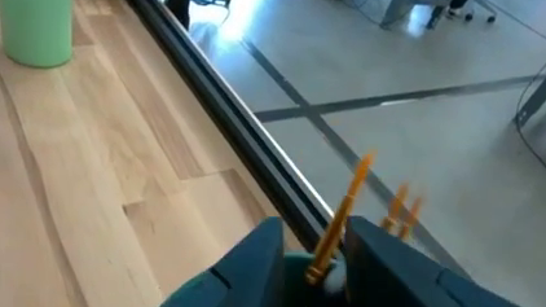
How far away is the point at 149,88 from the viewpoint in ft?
1.178

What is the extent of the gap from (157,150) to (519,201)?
2089mm

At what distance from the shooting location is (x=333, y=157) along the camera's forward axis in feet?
5.851

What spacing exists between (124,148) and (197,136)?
5.6 centimetres

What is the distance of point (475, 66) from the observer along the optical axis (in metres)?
3.047

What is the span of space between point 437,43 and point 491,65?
0.441 m

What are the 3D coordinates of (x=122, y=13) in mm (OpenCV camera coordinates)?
(-154, -143, 437)

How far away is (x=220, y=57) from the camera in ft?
6.975

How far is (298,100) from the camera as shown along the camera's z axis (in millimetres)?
2035

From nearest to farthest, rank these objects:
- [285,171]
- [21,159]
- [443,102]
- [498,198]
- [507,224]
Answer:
[21,159], [285,171], [507,224], [498,198], [443,102]

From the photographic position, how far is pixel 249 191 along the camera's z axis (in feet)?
0.998

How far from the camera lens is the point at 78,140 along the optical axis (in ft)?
0.960

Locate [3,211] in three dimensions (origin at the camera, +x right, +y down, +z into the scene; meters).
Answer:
(-0.151, 0.033, 0.237)

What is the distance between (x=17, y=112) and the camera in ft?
0.973

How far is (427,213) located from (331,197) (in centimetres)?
43.0

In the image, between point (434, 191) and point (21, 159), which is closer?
point (21, 159)

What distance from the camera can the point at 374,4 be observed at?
10.832 ft

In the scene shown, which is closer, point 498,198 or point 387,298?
point 387,298

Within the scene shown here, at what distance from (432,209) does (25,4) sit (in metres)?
1.684

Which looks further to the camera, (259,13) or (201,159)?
(259,13)

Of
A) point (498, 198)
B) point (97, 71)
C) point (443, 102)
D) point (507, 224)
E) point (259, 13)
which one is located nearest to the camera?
point (97, 71)

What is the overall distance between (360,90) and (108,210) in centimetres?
215.0

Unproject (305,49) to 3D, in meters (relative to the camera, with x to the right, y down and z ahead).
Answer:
(0.193, -0.600, 2.461)
